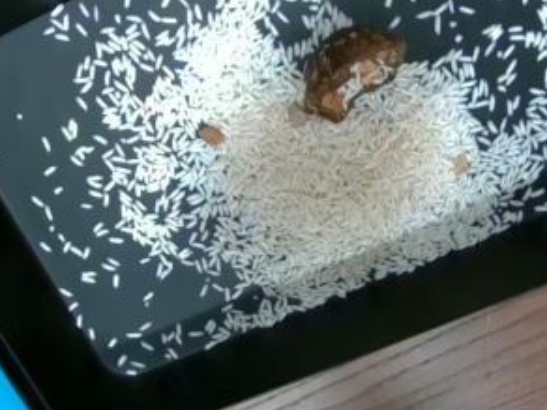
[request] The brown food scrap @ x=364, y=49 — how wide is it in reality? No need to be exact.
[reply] 1 inch.
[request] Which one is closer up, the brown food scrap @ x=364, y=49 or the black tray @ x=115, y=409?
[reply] The brown food scrap.
